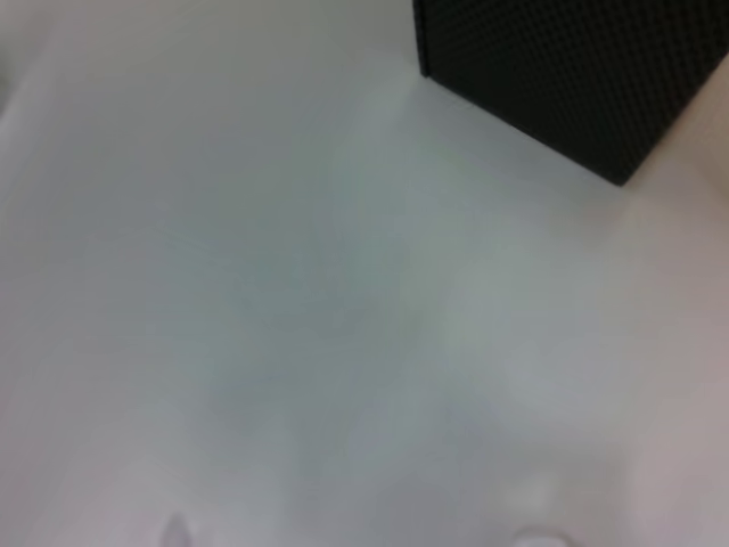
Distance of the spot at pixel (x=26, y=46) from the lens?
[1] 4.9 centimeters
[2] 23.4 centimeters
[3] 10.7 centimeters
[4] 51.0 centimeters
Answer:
[2] 23.4 centimeters
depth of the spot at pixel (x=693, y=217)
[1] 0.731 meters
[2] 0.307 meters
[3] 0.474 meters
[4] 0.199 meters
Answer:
[4] 0.199 meters
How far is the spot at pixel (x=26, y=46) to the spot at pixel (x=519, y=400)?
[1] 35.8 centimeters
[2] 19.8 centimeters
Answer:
[2] 19.8 centimeters
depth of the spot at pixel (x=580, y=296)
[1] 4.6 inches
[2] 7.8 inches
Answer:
[2] 7.8 inches
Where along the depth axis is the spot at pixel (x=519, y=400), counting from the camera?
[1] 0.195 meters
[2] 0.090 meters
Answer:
[1] 0.195 meters
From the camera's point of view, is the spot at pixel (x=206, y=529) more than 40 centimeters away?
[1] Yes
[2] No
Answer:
[2] No
